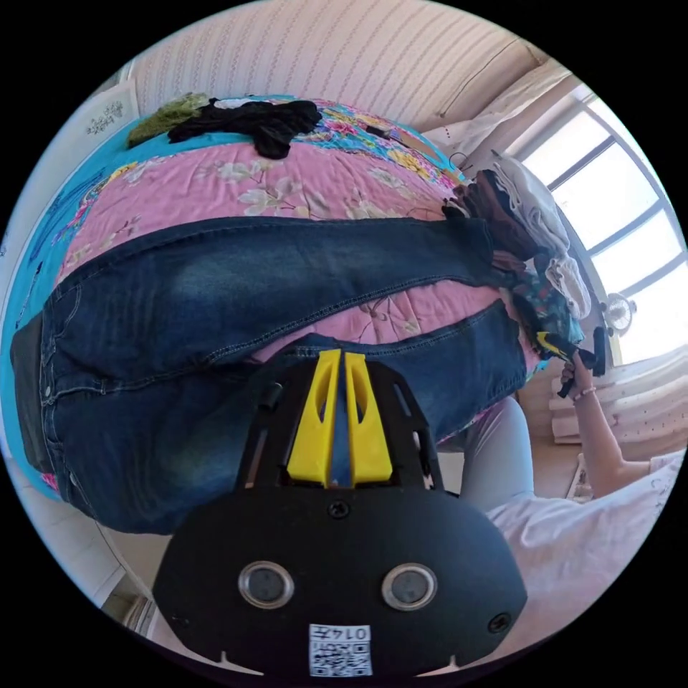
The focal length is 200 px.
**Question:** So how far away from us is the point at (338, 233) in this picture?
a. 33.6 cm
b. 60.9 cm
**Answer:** a

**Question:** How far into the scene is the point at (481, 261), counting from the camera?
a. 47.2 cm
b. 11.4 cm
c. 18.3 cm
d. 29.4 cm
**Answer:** a

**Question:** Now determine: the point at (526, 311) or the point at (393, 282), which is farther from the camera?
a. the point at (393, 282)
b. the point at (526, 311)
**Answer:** b

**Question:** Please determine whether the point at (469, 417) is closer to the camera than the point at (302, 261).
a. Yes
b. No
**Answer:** b

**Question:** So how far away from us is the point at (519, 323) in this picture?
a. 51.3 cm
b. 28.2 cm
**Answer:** a

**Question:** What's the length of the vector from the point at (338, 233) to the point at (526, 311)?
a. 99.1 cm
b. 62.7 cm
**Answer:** b

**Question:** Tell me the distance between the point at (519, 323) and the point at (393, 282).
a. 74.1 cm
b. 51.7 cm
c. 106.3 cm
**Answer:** b

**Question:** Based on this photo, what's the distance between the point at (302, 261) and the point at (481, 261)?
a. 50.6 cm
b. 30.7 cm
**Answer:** a

